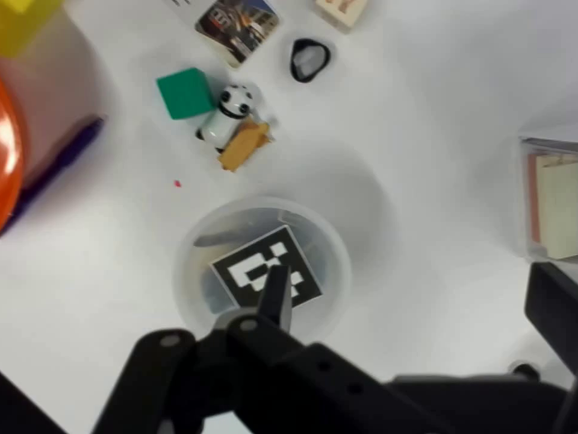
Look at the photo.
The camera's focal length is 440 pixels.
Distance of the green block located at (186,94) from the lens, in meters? Looks like 0.324 m.
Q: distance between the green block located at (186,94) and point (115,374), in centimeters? About 26.0 cm apart.
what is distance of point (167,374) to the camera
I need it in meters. Somewhere near 0.097 m.
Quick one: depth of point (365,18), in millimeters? Depth: 336 mm.
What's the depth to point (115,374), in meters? Roughly 0.414 m.
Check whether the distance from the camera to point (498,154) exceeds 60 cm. no
